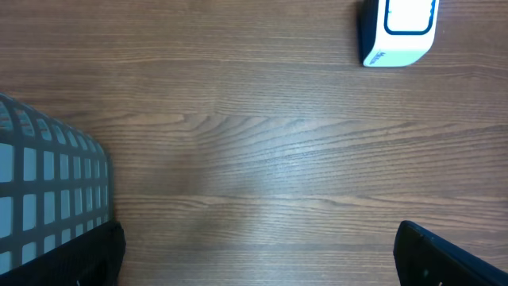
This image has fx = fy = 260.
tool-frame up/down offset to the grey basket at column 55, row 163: down 5 cm
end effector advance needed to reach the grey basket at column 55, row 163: 13 cm
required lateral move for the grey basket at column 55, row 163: left
